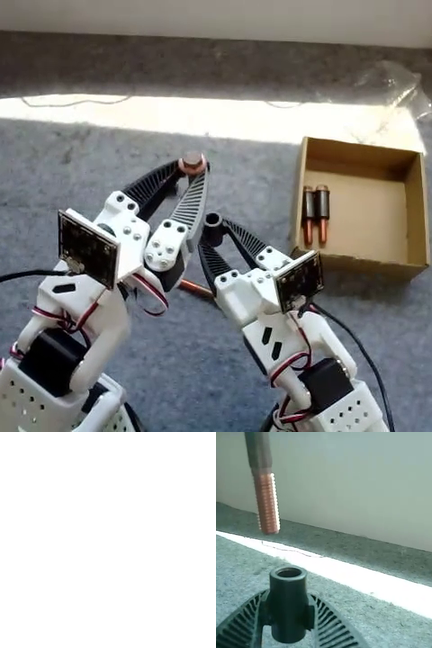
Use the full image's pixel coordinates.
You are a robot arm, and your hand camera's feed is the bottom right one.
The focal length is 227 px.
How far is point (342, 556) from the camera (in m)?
0.433
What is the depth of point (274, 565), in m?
0.413
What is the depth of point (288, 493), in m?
0.576
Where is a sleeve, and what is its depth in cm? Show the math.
Position in the image: (287, 601)
Opposite edges: (284, 566), (289, 643)
Apparent size = √((289 - 284)² + (643 - 566)²) = 77 px
Actual size ≈ 4.0 cm
Depth = focal length × actual size / apparent size = 227 × 4.0 / 77 = 11.8 cm
